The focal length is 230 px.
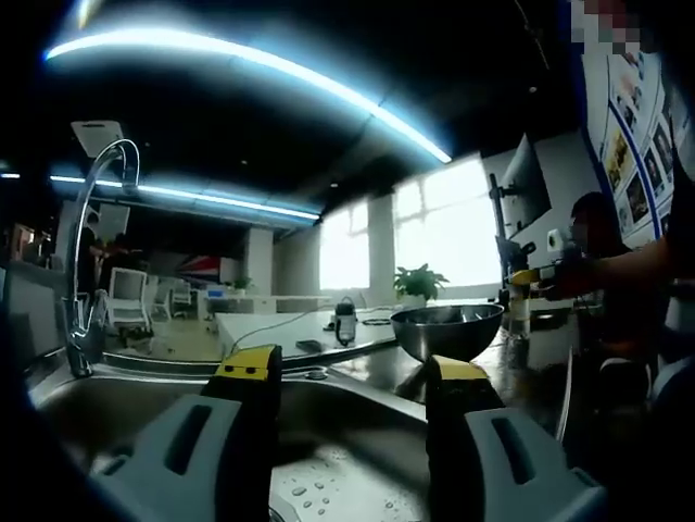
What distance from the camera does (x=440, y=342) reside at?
0.303 m

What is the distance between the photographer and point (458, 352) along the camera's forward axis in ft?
0.970

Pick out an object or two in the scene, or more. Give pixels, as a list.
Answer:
- tall curved faucet [76,251]
- steel bowl [447,330]
- sink [130,419]

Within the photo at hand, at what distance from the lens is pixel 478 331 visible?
11.35 inches

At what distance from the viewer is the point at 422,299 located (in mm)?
1328

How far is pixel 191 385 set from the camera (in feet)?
0.843

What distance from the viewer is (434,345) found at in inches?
12.12
